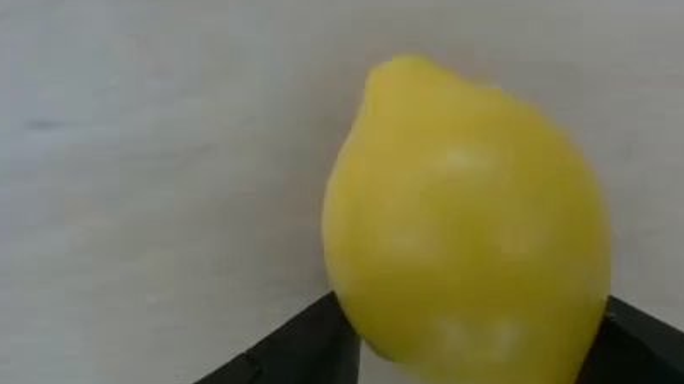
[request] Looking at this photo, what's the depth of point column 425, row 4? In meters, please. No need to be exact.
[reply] 0.10
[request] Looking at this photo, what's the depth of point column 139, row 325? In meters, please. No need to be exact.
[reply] 0.11
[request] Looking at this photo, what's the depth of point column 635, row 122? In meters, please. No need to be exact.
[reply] 0.11
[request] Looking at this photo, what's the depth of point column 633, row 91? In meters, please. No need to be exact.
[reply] 0.11
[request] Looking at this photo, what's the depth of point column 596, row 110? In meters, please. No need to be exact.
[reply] 0.11
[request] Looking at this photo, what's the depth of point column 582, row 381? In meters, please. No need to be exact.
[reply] 0.08
